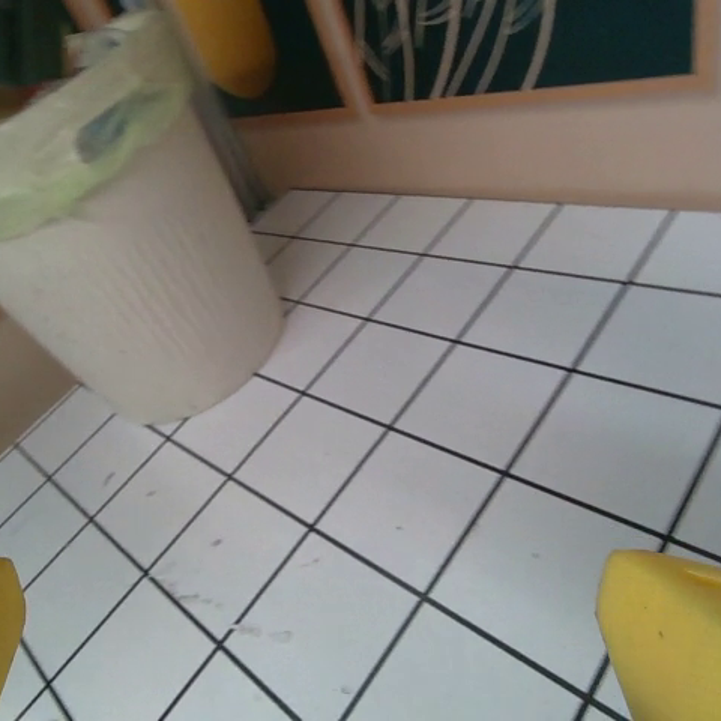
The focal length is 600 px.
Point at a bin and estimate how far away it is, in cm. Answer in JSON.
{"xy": [90, 211], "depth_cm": 42.4}
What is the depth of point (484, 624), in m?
0.337
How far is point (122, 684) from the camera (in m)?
0.405
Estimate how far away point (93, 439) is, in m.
0.622
